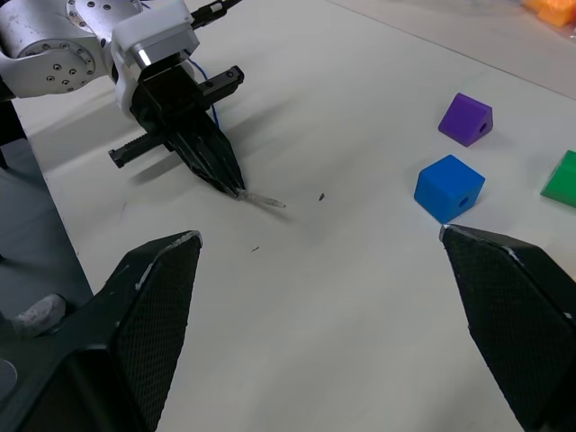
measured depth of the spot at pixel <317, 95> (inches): 13.5
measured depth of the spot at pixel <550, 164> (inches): 10.2
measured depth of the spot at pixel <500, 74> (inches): 13.3
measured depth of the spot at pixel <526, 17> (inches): 15.8
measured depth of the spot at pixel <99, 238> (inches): 10.2
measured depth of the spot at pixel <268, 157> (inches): 11.6
